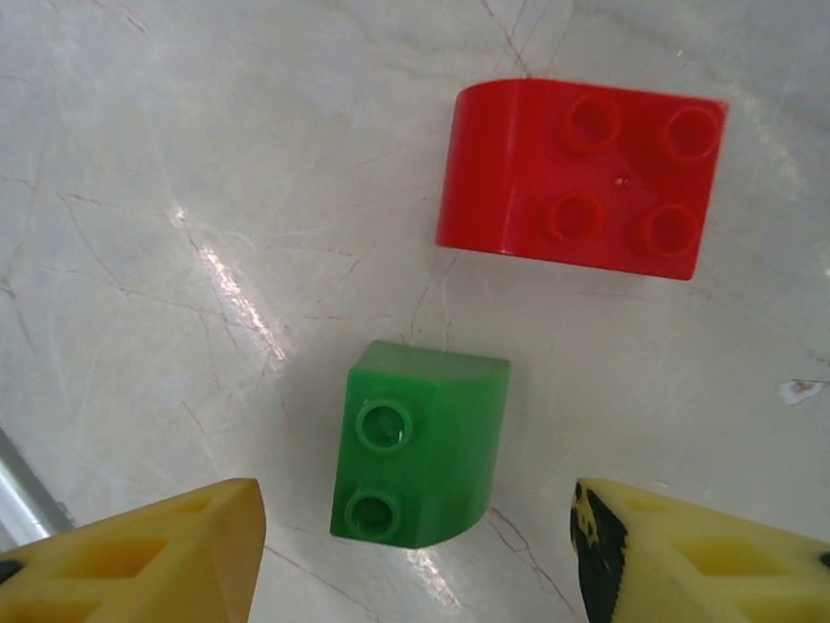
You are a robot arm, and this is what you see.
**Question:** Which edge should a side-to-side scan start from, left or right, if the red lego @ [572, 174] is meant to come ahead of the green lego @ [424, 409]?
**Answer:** right

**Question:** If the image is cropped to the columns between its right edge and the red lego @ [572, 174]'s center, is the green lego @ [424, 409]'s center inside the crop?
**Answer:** no

